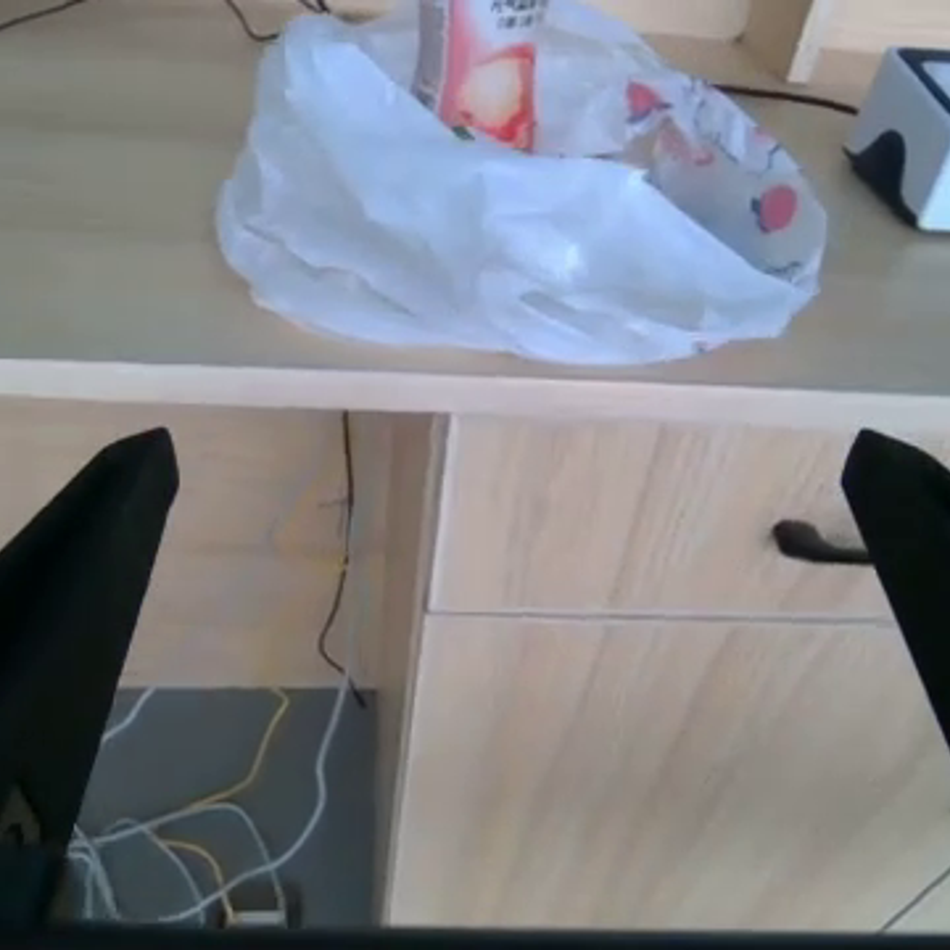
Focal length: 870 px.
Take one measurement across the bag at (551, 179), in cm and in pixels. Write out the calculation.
Actual span ≈ 27.2 cm
Edge pixels: (245, 148), (820, 207)
Span in pixels = √((820 − 245)² + (207 − 148)²) = 578 px
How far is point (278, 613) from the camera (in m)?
1.176
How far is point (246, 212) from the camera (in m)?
0.385
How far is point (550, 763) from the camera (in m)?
0.565
